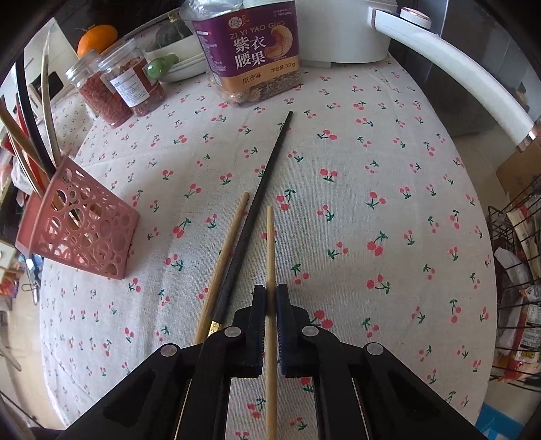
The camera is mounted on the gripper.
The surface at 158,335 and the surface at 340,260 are fifteen centimetres apart.
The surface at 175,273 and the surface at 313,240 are ten centimetres apart.
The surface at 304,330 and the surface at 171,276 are eleven centimetres apart.
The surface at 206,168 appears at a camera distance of seventeen centimetres.
